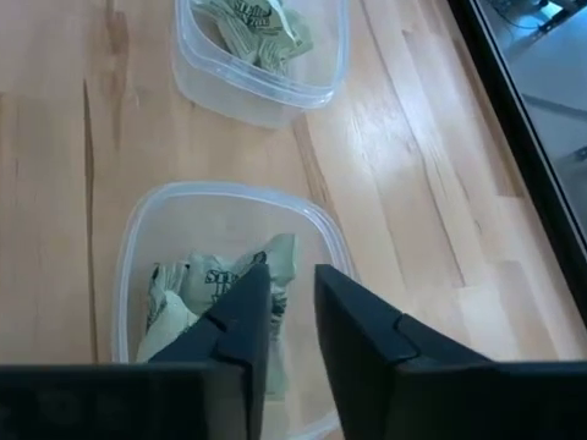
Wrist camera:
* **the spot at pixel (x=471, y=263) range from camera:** 285 mm.
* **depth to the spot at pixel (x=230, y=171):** 210 mm.
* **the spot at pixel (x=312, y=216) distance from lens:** 159 mm.
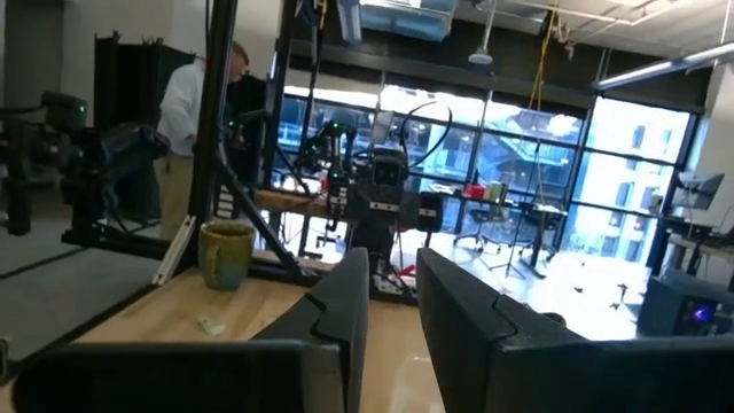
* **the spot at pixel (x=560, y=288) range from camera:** 3899 mm.
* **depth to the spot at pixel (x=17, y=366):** 407 mm.
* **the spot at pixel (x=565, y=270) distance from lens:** 4478 mm.
